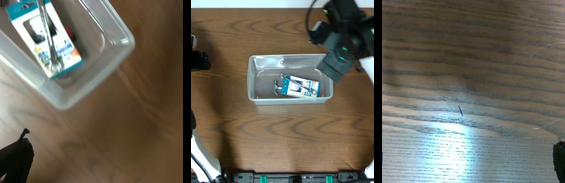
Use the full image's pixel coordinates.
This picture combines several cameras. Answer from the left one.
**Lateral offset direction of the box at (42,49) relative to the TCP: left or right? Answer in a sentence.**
To reach the box at (42,49), the hand has to go left.

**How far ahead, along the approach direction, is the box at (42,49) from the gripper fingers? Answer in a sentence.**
Measured along the approach axis, the fingertips are short of the box at (42,49) by 0.243 m.

